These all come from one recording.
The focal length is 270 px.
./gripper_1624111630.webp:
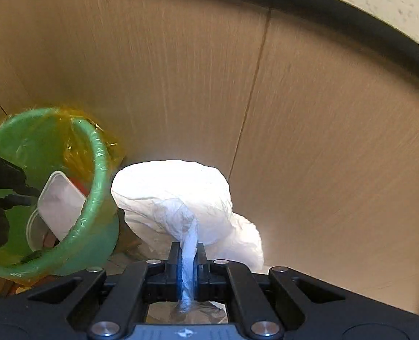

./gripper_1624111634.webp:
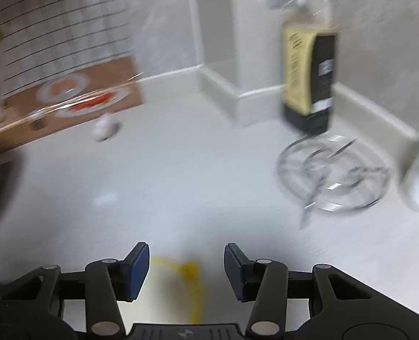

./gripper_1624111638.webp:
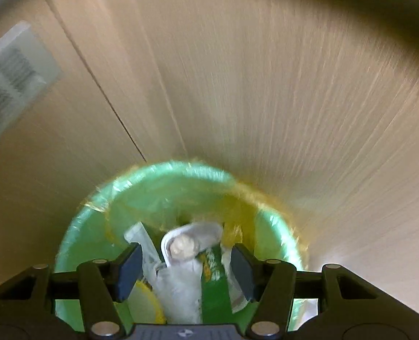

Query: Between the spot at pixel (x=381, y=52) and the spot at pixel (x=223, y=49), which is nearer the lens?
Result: That's the spot at pixel (x=381, y=52).
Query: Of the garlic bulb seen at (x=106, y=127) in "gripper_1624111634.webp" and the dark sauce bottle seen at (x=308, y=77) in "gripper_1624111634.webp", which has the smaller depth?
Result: Going with the dark sauce bottle.
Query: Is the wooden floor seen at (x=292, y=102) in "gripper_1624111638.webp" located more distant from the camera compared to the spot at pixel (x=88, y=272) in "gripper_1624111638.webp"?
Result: yes
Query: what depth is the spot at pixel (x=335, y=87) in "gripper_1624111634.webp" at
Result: Around 456 millimetres.
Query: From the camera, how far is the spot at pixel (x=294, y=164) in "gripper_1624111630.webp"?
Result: Somewhere near 328 millimetres.
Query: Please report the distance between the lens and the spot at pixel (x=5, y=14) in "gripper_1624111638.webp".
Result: Approximately 150 millimetres.
